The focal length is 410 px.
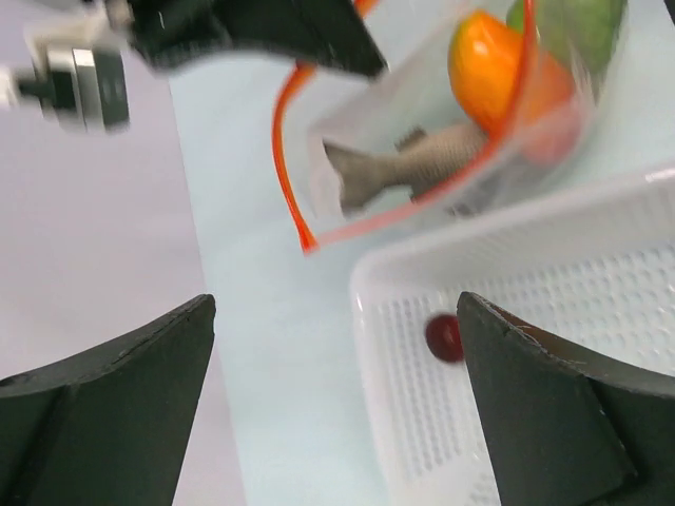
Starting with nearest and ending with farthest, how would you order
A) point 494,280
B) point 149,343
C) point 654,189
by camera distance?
1. point 149,343
2. point 654,189
3. point 494,280

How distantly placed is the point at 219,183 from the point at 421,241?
1.499ft

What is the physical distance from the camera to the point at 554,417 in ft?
0.266

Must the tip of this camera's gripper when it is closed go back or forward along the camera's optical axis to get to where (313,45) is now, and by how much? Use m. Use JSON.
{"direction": "forward", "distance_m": 0.066}

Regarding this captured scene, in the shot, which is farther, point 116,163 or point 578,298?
point 116,163

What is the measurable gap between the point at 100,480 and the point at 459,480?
401 millimetres

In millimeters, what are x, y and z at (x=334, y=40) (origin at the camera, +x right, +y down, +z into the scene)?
(-2, -114, 216)

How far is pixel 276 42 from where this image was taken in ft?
0.695

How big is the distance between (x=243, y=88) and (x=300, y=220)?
0.485m

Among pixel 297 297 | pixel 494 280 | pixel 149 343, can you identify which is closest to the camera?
pixel 149 343

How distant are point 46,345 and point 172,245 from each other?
25.2 cm

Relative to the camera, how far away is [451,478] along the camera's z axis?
0.395 m

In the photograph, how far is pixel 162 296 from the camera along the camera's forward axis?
27.29 inches

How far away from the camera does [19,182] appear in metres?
0.590

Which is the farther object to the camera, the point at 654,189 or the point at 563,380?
the point at 654,189

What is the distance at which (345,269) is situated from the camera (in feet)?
1.690

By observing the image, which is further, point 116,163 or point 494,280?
point 116,163

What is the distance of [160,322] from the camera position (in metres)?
0.112

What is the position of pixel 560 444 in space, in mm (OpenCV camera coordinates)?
(44, 38, 79)

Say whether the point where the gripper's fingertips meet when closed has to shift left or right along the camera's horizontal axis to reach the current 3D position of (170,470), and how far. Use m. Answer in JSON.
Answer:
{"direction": "left", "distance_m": 0.043}

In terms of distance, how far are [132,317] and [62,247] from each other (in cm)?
14.7

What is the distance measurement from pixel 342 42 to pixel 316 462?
0.525m

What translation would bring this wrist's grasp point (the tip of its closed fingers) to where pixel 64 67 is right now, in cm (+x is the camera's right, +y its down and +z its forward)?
(-13.8, -11.1, 5.4)

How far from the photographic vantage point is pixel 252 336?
25.01 inches

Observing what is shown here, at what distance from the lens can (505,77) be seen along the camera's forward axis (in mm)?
247

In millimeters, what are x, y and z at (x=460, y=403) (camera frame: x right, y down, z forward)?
(125, 156, 416)

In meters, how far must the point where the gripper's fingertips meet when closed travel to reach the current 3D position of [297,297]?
0.427
